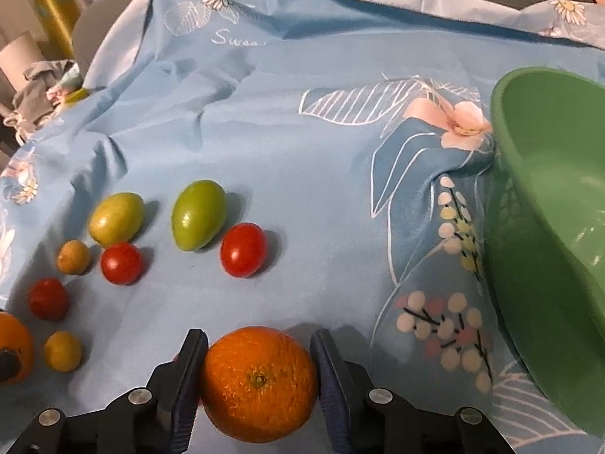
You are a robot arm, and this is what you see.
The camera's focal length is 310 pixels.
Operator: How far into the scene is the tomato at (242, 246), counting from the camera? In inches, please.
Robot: Approximately 6 inches.
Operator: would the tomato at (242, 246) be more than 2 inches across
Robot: nope
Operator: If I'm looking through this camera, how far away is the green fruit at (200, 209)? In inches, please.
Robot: Maybe 7 inches.
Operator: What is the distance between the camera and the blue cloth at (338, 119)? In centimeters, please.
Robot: It's about 21 centimeters away.
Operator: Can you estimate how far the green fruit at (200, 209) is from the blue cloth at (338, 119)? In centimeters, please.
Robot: Around 12 centimeters, point to point.
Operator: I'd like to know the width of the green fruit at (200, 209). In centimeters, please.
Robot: Roughly 3 centimeters.
